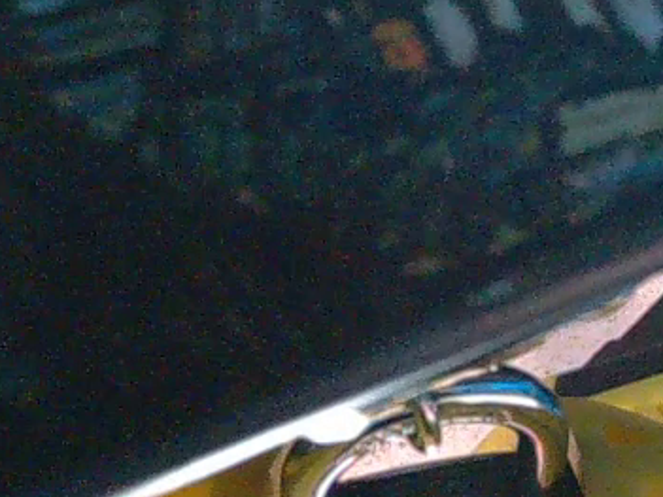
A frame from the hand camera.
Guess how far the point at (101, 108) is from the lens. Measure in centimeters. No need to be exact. ~7 centimeters
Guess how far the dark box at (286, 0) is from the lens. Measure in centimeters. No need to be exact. ~7 centimeters
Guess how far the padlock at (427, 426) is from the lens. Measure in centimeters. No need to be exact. ~7 centimeters
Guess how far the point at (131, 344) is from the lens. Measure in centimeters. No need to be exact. ~6 centimeters
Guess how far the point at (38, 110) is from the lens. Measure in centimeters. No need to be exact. ~7 centimeters
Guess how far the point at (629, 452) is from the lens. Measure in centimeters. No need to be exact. ~7 centimeters
